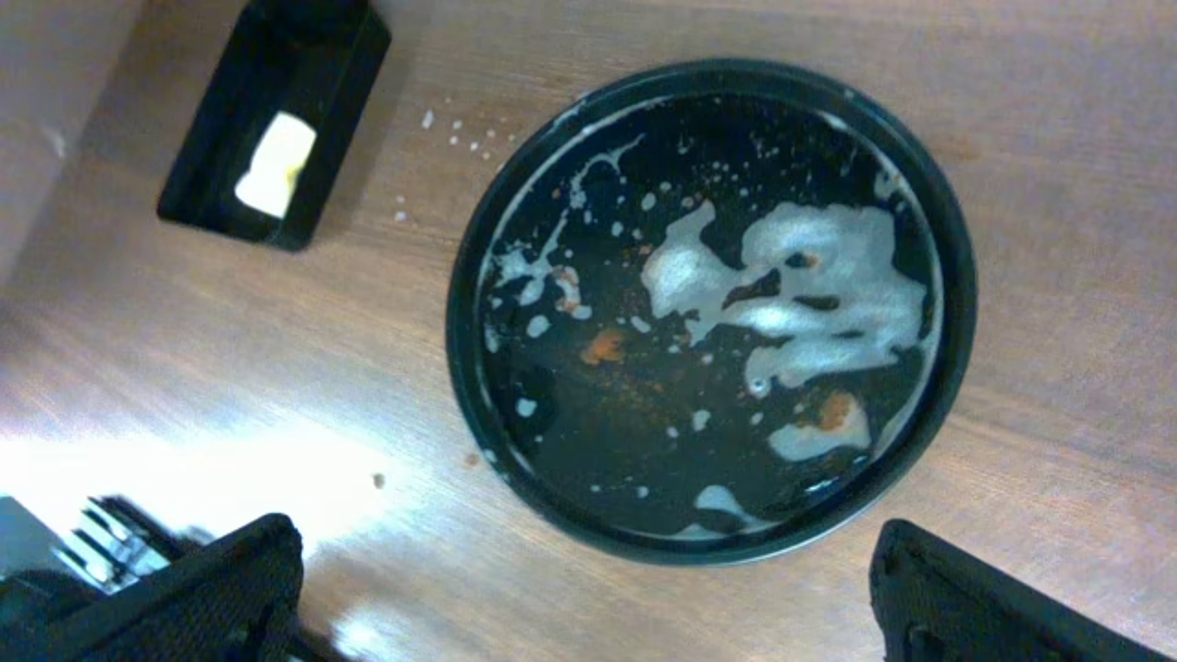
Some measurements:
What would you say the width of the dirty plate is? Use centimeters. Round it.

36 centimeters

